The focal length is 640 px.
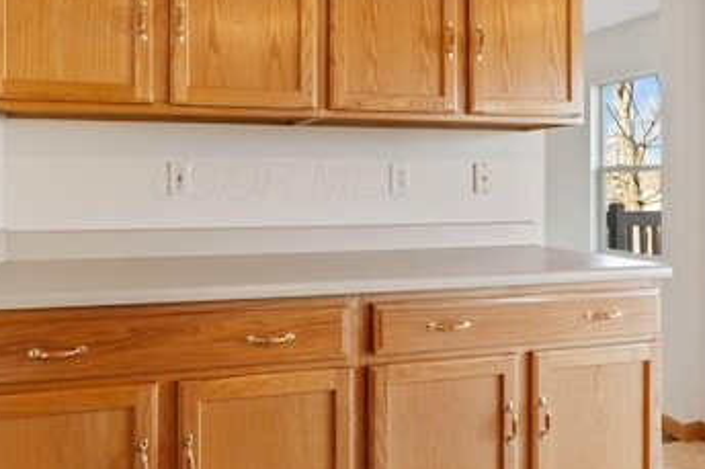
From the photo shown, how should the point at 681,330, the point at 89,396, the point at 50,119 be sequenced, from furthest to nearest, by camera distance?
the point at 681,330
the point at 50,119
the point at 89,396

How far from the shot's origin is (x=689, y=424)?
125 inches

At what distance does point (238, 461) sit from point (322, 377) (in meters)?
0.29

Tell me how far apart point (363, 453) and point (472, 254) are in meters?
0.83

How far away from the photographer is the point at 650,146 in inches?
208

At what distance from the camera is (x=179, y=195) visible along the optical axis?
82.6 inches

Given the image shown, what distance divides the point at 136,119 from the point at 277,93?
0.45 m

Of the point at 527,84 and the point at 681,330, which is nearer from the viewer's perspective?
the point at 527,84

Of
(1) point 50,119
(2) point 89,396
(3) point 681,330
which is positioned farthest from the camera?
(3) point 681,330

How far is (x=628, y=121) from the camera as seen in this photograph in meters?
5.49

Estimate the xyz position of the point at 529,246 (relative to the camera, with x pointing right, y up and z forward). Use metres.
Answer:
(0.66, -0.04, 2.56)

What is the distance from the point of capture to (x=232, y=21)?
1829mm

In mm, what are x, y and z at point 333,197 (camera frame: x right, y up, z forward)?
(-77, 137, 2318)

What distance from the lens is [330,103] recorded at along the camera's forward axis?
1.97 metres

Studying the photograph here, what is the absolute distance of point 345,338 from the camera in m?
1.73

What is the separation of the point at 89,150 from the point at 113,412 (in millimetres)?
886

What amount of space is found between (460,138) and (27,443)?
177 cm

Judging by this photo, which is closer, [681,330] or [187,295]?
[187,295]

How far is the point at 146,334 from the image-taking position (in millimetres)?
1519

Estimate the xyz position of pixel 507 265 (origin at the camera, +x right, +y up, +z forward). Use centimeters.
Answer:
(46, -9, 204)

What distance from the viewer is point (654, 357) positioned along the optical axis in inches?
83.5

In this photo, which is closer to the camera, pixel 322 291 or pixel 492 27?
pixel 322 291

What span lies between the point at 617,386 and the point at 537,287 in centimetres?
42
